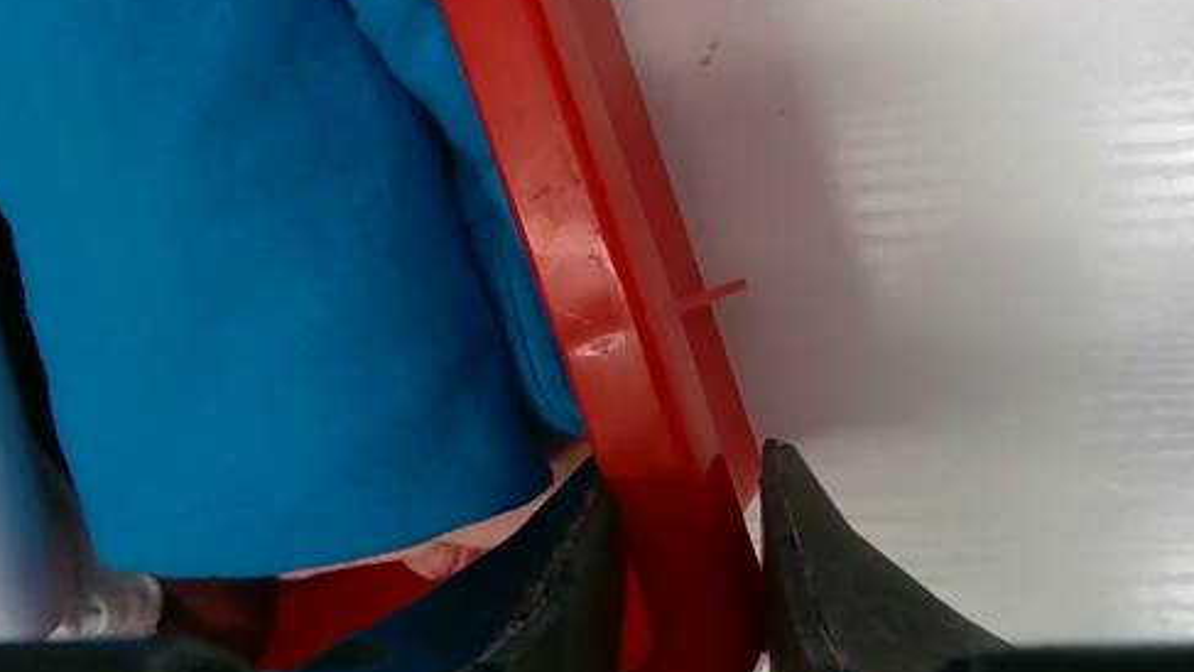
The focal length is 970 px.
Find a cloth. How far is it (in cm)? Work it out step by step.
Location: (288, 391)
Edges: (3, 209), (394, 72)
Span in the image = √((394 − 3)² + (209 − 72)²) = 414 px
Physical span ≈ 6.5 cm
Distance = focal length × physical span / span in the image = 970 × 6.5 / 414 = 15.2 cm
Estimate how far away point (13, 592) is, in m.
0.163
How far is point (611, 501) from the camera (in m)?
0.125
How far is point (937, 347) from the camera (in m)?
0.191
